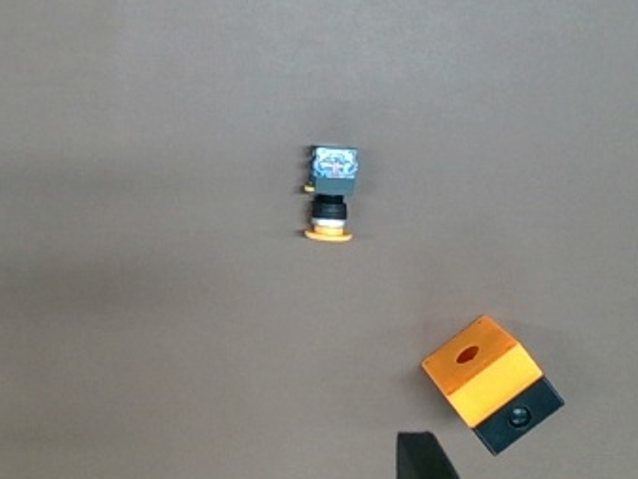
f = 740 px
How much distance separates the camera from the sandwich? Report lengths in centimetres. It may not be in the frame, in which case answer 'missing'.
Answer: missing
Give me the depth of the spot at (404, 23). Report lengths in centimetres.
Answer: Around 60.4 centimetres.
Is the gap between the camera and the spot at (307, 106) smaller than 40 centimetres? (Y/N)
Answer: N.
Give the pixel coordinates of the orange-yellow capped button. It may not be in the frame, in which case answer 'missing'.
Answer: (330, 197)
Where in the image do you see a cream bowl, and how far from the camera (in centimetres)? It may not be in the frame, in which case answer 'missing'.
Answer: missing
